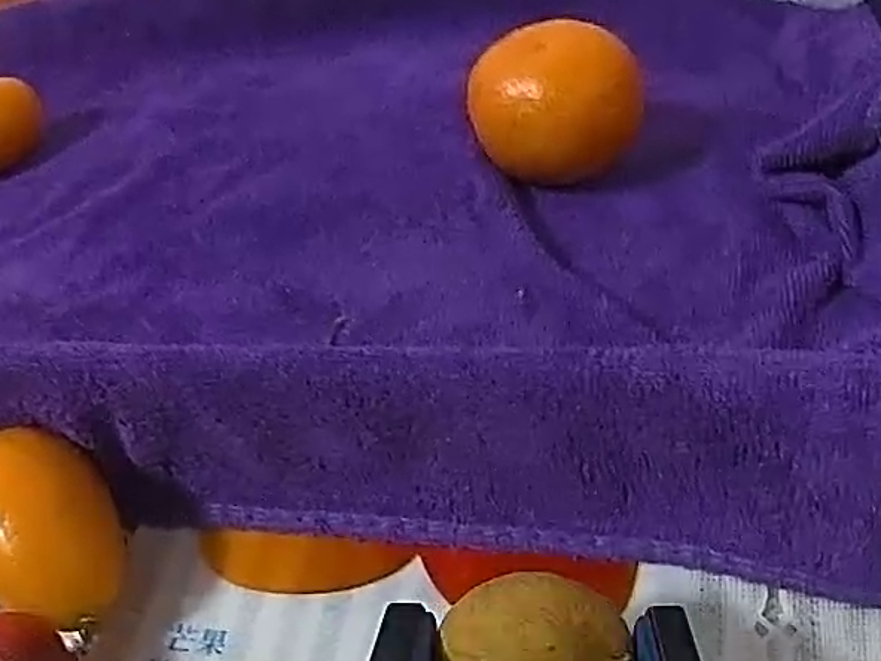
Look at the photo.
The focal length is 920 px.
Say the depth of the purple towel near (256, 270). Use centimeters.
21.1 cm

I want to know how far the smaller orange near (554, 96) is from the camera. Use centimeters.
20.2 cm

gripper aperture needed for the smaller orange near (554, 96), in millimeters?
41 mm

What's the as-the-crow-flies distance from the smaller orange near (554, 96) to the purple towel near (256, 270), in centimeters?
8.1 cm

